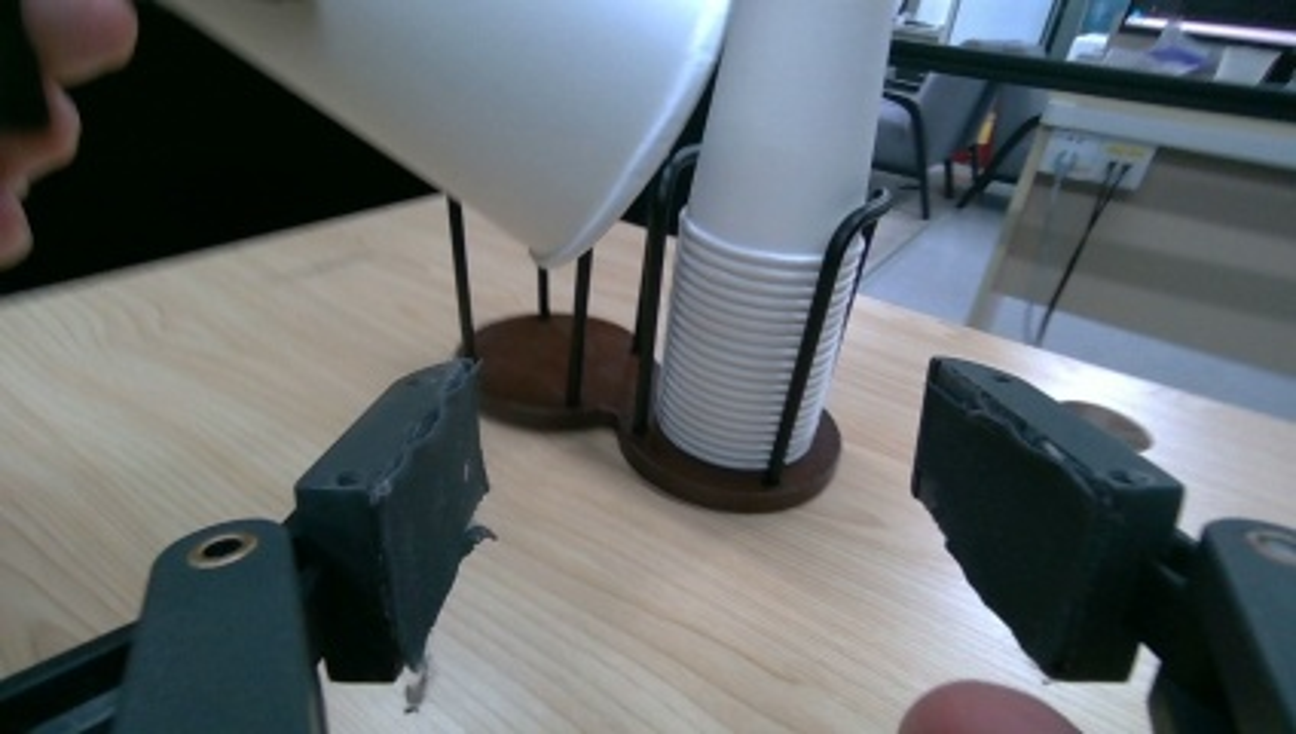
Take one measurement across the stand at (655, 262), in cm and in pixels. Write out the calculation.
Physical size ≈ 13.2 cm
Edge pixels: (619, 442), (679, 151)
Size in the image = √((679 - 619)² + (442 - 151)²) = 297 px
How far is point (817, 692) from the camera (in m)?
0.212
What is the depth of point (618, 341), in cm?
38.0
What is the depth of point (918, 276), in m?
2.460
